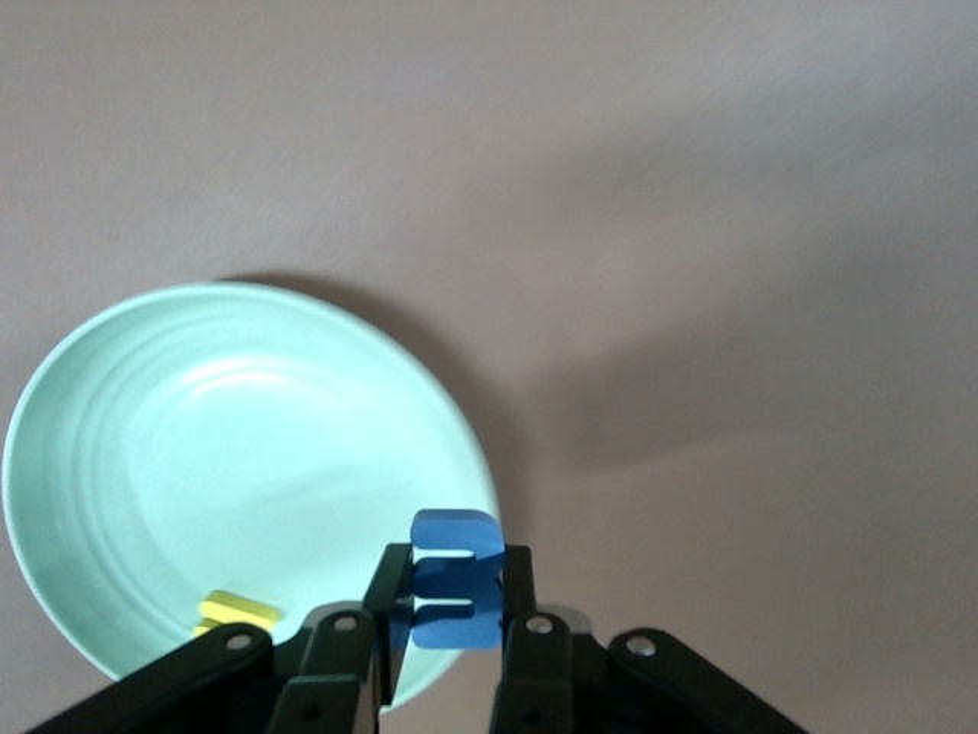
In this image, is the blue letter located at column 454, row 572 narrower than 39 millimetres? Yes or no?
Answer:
yes
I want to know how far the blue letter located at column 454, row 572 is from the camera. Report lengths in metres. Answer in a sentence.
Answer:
The camera sees the blue letter located at column 454, row 572 at a depth of 0.15 metres.
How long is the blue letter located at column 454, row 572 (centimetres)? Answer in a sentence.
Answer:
Taking its longest dimension, the blue letter located at column 454, row 572 measures about 3 centimetres.
